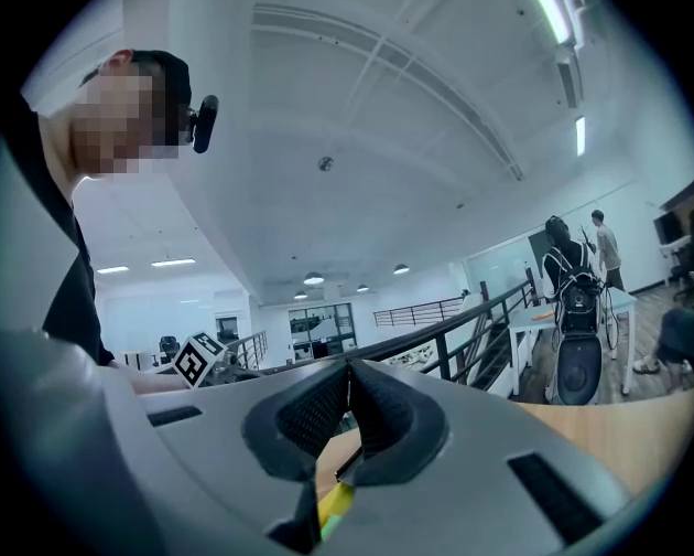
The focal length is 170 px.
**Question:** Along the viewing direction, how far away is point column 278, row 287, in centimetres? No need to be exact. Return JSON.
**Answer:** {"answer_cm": 698}

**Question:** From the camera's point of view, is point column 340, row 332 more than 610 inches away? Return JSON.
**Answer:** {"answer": false}

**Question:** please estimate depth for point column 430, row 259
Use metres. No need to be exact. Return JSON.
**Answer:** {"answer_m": 6.09}

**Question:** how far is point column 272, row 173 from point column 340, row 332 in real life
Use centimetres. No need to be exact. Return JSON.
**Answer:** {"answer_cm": 716}

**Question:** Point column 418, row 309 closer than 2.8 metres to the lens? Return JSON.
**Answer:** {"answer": false}

